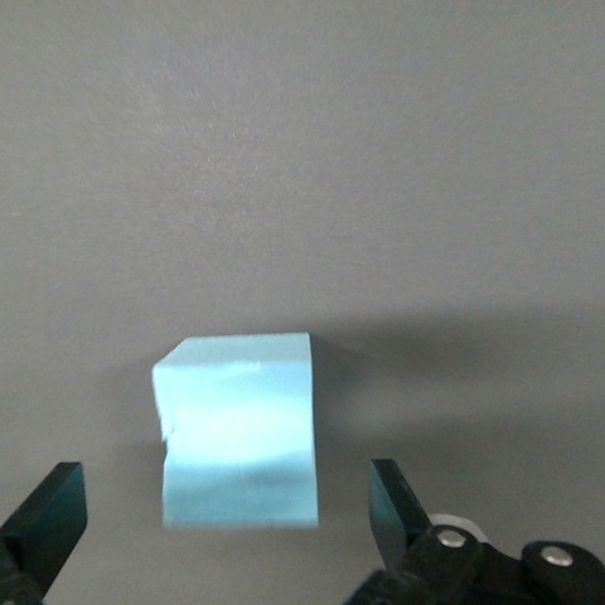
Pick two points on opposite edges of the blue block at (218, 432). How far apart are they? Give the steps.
True size ≈ 5.3 cm
Edges: (162, 435), (312, 429)
Size in pixels = sqrt((312 - 162)^2 + (435 - 429)^2) = 150 px
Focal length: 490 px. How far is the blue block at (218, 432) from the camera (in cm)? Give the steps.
Distance = focal length * true size / size in pixels = 490 * 5.3 / 150 = 17.3 cm
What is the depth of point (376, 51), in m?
0.21
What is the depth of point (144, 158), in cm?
22.2
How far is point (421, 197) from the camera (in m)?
0.21
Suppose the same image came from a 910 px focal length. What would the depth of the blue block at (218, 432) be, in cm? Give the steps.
Distance = focal length * true size / size in pixels = 910 * 5.3 / 150 = 32.2 cm
